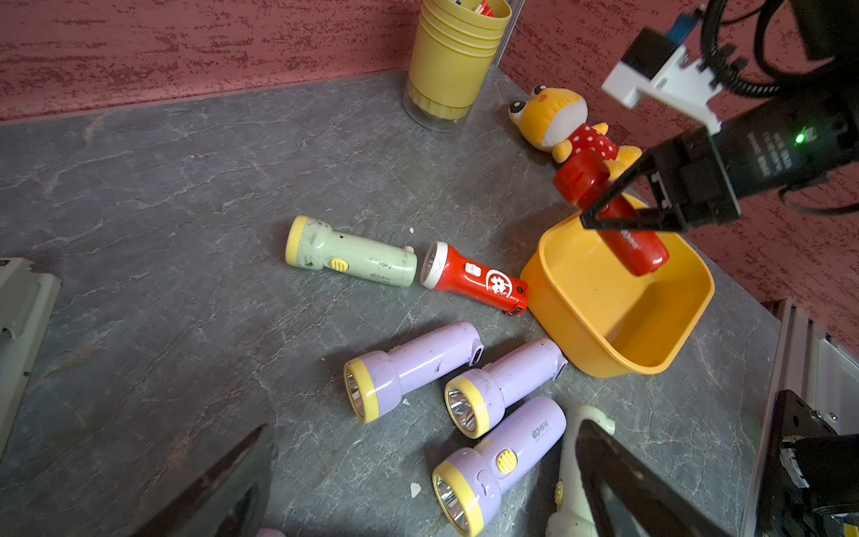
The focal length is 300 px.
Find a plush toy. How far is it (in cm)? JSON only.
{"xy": [550, 118], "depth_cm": 47.8}
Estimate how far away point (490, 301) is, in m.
0.32
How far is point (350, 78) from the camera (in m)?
0.49
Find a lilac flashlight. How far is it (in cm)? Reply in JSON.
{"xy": [481, 472], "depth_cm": 21.1}
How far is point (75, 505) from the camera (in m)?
0.18
